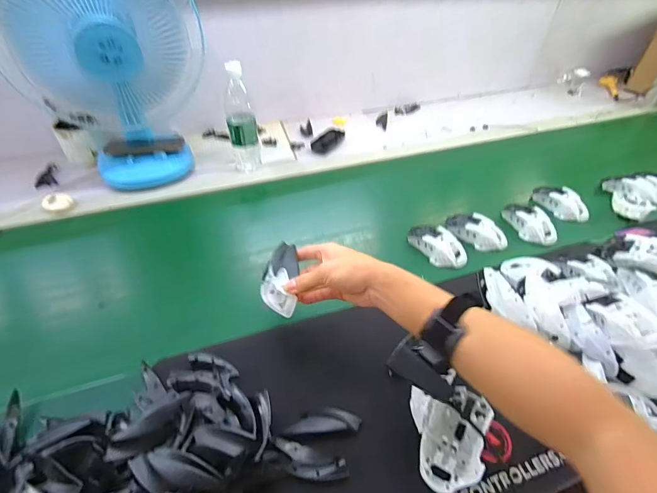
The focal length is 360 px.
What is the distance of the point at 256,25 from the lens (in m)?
0.977

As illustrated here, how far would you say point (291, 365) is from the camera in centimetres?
53.8

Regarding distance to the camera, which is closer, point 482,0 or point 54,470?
point 54,470

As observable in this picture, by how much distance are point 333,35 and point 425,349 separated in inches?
38.19

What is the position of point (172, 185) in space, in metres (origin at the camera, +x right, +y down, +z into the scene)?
(-0.363, -0.143, 0.849)

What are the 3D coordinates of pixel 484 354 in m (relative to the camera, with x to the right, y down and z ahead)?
(0.137, 0.096, 0.321)

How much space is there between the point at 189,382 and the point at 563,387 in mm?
372

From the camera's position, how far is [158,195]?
835mm

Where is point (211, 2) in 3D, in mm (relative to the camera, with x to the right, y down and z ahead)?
(-289, -601, 897)

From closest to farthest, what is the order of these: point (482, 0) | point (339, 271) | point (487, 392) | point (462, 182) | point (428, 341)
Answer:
point (487, 392), point (428, 341), point (339, 271), point (482, 0), point (462, 182)

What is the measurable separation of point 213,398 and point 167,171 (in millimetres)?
586

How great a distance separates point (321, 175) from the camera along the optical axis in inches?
55.56

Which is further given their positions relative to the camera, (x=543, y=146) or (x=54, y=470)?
(x=543, y=146)

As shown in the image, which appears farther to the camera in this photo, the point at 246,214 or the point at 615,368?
the point at 246,214

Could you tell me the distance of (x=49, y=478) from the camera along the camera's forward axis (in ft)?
1.298

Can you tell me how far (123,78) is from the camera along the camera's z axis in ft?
2.276

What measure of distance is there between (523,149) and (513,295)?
111.8cm

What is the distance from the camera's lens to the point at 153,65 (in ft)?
2.327

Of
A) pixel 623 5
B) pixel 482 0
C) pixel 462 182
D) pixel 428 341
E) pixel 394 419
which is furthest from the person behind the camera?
pixel 462 182

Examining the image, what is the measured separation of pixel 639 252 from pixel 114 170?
1.007 meters

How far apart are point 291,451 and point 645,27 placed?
5.276 feet

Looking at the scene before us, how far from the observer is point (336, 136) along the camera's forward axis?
0.973 metres

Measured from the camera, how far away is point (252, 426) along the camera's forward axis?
1.336 feet
